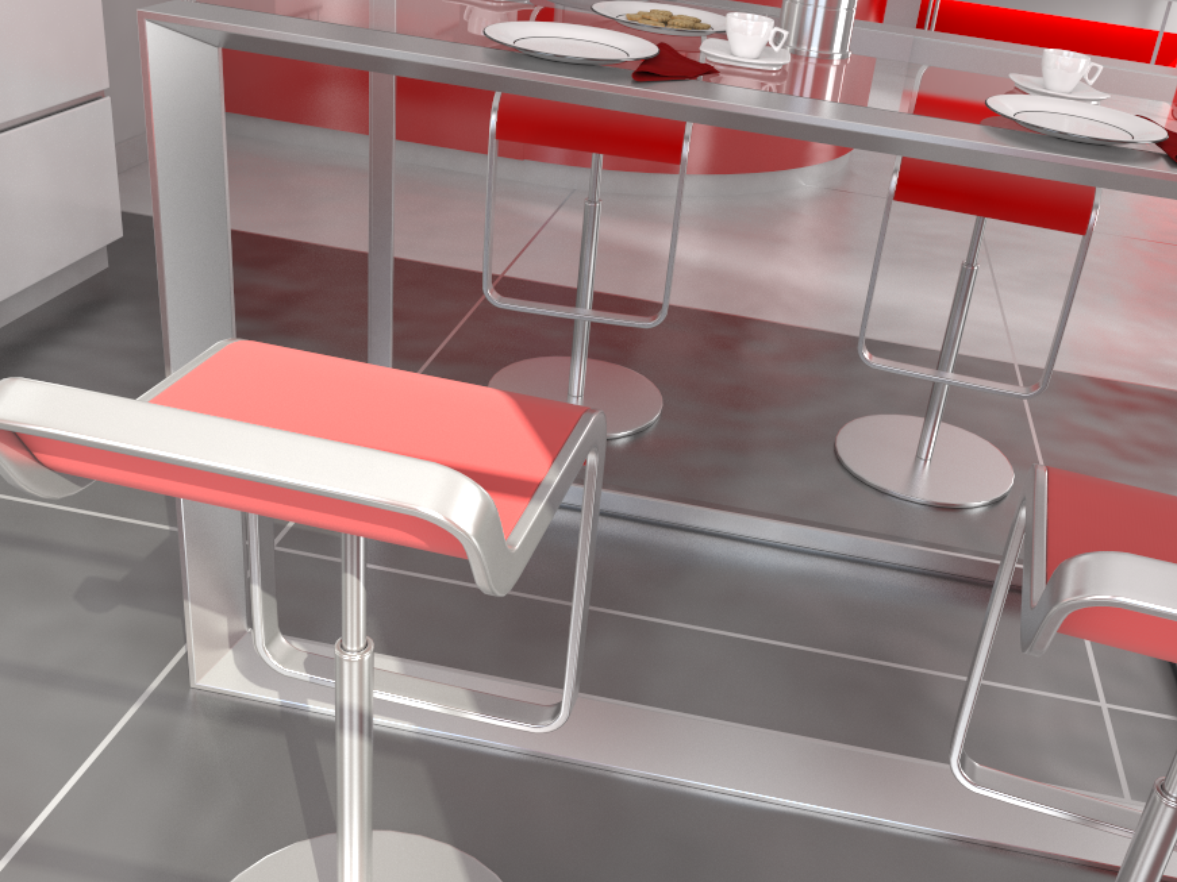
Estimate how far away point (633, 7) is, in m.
1.722
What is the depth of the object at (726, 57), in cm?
156.5
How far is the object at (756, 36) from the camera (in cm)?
155.0
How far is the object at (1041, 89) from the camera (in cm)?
162.8
